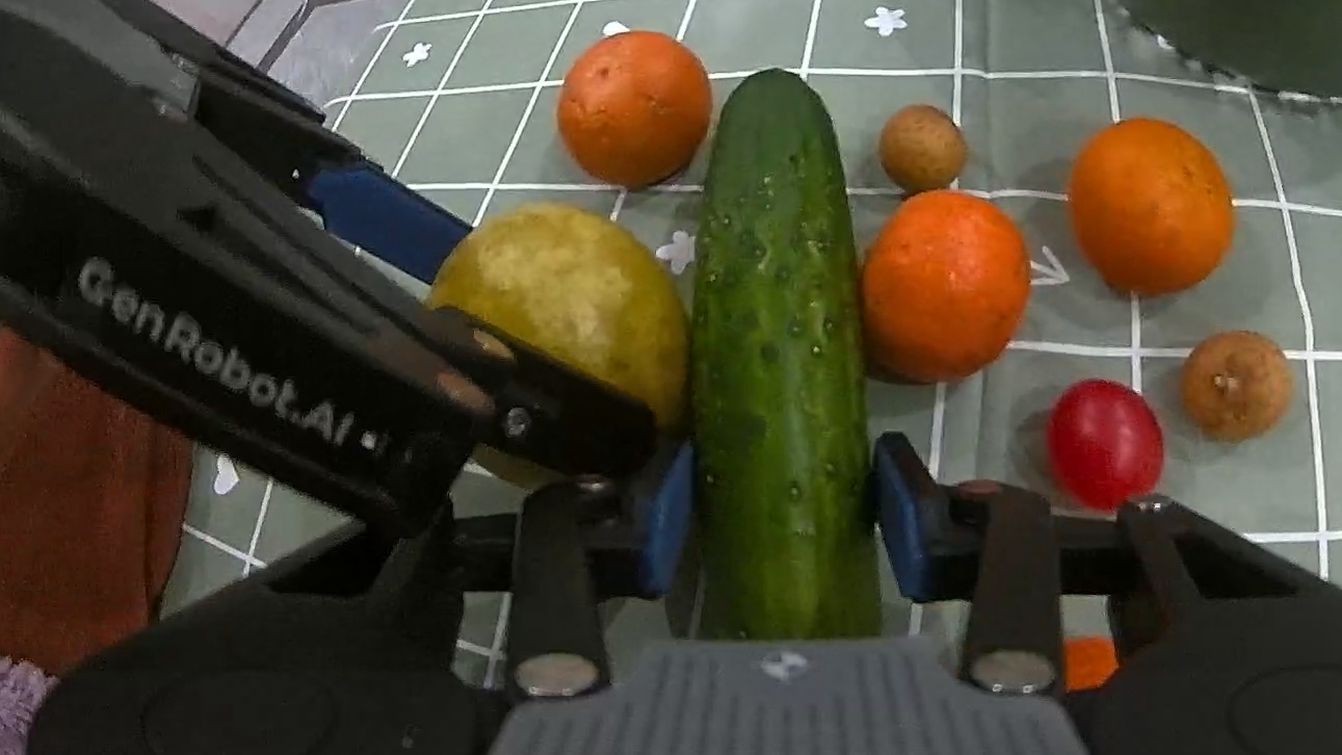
**In the camera's image, would moving the cucumber straight to the left head it toward the small red fruit near [1101, 430]?**
no

**Reading the image from right to left, which do you come to first, the small red fruit near [1101, 430] or the cucumber?**
the small red fruit

